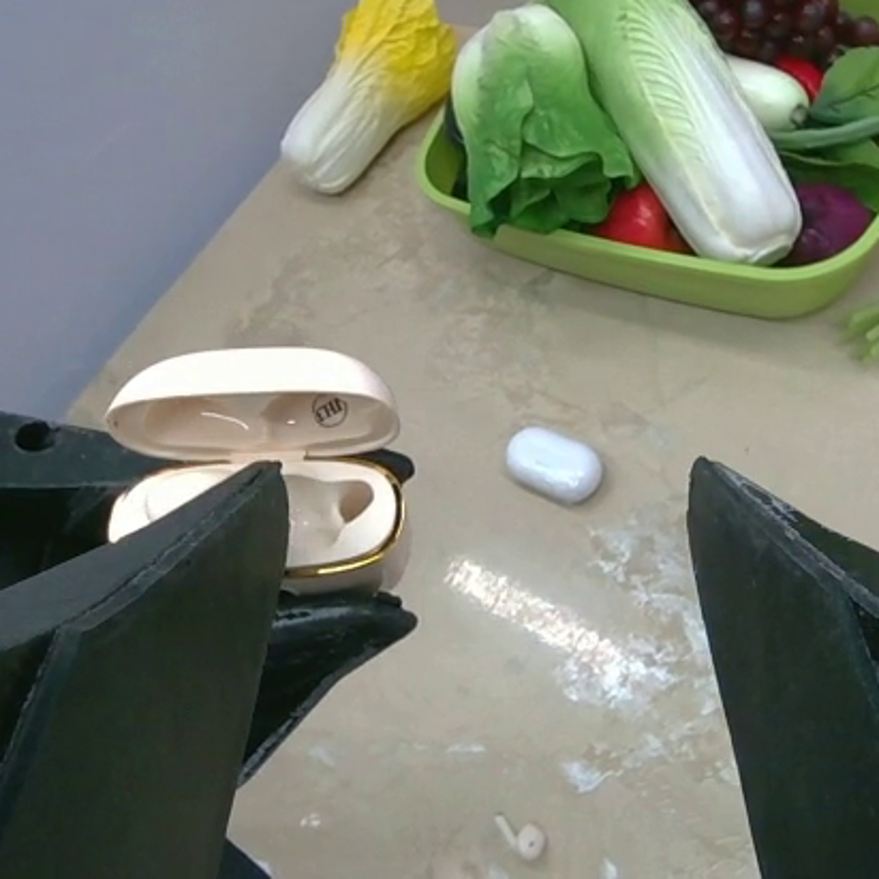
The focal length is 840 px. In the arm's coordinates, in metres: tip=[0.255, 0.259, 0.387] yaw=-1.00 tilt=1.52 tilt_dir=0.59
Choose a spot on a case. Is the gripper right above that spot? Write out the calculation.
Case: pixel (351, 514)
Spot straight below the gripper: (703, 821)
Offset right in the image ≈ -0.027 m
Offset up in the image ≈ -0.002 m
Image right, in the arm's axes = (cos(yaw), sin(yaw)) = (cos(-1.00), sin(-1.00)) = (0.540, -0.841)
Image up, in the arm's axes = (-sin(yaw), cos(yaw)) = (0.841, 0.540)
Move = offset right · image right + offset up · image up = -0.027 · (0.540, -0.841) + (-0.002) · (0.841, 0.540) = (-0.016, 0.022) m
Target = tip + move = (0.255, 0.259) + (-0.016, 0.022) = (0.239, 0.281) m
Length of the move = √((-0.016)² + 0.022²) = 0.027 m
Lined up (within 0.02 m)? 0.027 ≥ 0.02, so no
